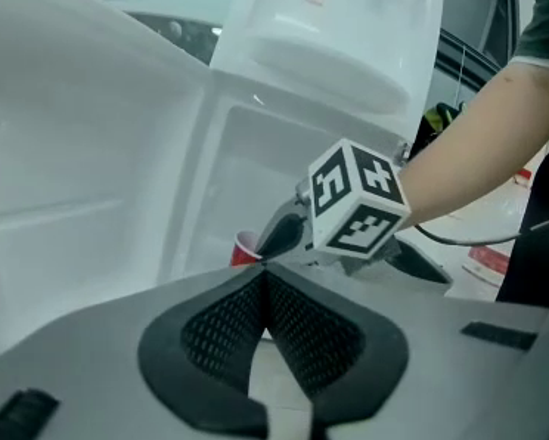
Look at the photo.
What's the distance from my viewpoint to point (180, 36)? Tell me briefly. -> 76.8 centimetres.
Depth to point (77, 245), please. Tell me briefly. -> Depth: 19.6 centimetres.
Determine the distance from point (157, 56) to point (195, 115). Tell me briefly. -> Approximately 9.3 centimetres.
